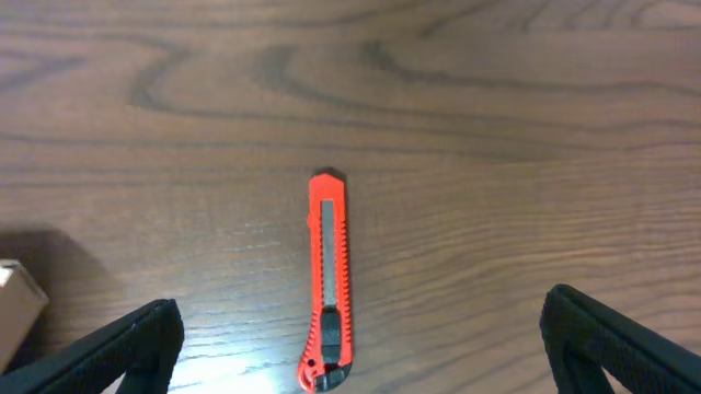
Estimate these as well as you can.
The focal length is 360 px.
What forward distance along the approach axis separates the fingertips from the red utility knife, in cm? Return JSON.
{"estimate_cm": 10.1}
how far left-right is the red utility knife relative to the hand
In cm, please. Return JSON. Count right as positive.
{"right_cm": -1.4}
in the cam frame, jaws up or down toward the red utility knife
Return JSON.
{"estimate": "down"}
